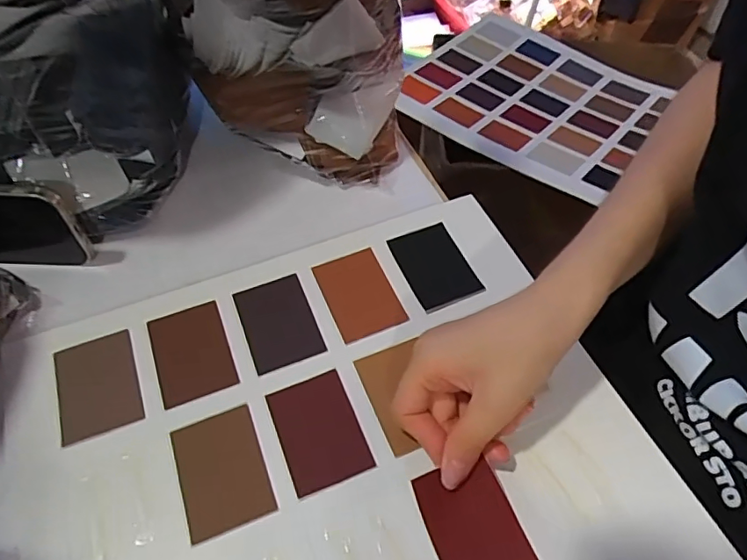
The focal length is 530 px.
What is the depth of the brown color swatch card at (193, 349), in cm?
35.4
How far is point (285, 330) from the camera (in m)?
0.36
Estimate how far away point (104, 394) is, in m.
0.34
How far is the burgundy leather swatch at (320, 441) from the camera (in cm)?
32.2
